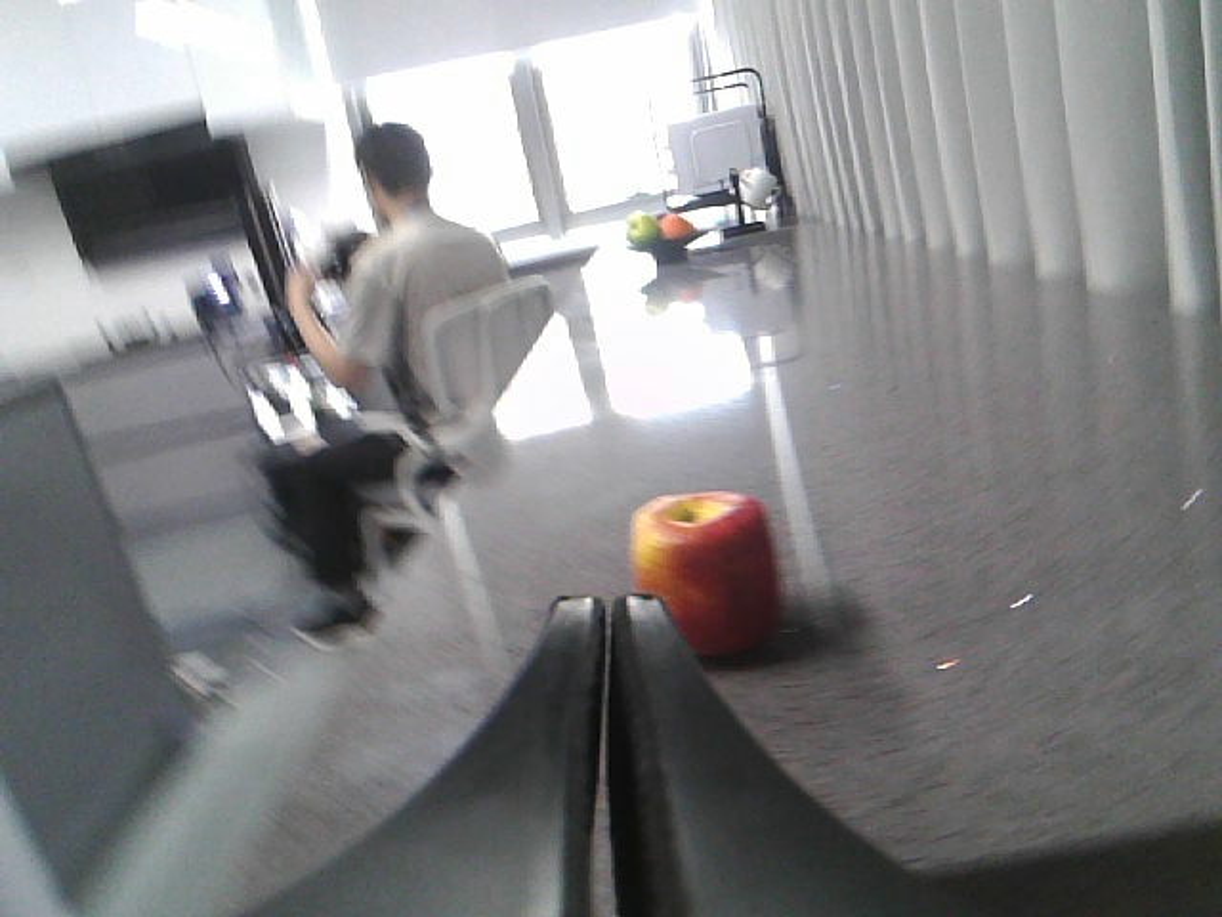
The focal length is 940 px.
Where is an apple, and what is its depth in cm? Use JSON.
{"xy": [701, 545], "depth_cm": 39.4}
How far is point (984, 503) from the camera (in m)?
0.517
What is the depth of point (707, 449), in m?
0.743
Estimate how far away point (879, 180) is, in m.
1.854
